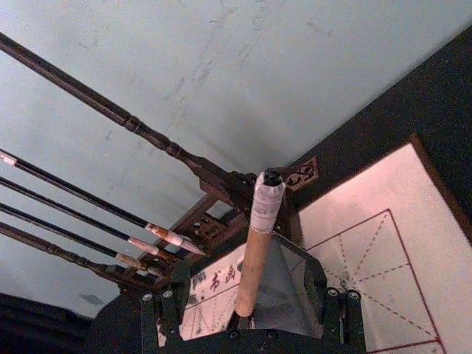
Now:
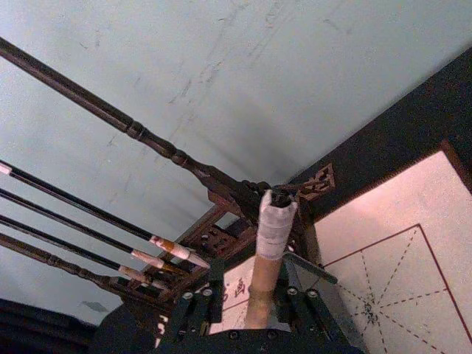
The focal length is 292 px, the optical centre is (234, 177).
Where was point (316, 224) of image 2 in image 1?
[300, 213]
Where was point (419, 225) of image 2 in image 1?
[389, 210]
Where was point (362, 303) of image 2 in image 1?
[338, 280]
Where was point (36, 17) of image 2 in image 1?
[38, 17]
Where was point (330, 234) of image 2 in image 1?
[313, 221]
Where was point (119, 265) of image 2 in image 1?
[116, 253]
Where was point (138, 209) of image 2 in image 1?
[133, 201]
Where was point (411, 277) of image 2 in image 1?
[381, 255]
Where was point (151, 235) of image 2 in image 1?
[147, 223]
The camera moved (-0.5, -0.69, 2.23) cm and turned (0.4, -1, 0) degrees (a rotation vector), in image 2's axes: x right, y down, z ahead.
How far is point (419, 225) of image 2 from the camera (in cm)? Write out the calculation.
In image 1: (389, 210)
Lens distortion: small
Corrected for the turn = (389, 210) rotated by (-0.4, 1, 0) degrees = (396, 212)
Parallax in x = 396 − 419 = -23 px
Pixels from centre = 396 − 234 = 162 px
Depth = (focal length × move right − pixels from centre × move ahead) / parallax = (292 × (-0.5) − 162 × 2.23) / (-23) = (-146 − 361.26) / (-23) = -507.26 / (-23) = 22.1 cm
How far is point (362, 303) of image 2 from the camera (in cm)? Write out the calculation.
In image 1: (338, 280)
Lens distortion: small
Corrected for the turn = (338, 280) rotated by (-0.4, 1, 0) degrees = (344, 283)
Parallax in y = 283 − 303 = -20 px
Pixels from centre = 283 − 177 = 106 px
Depth = (focal length × move down − pixels from centre × move ahead) / parallax = (292 × (-0.69) − 106 × 2.23) / (-20) = (-201.48 − 236.38) / (-20) = -437.86 / (-20) = 21.9 cm
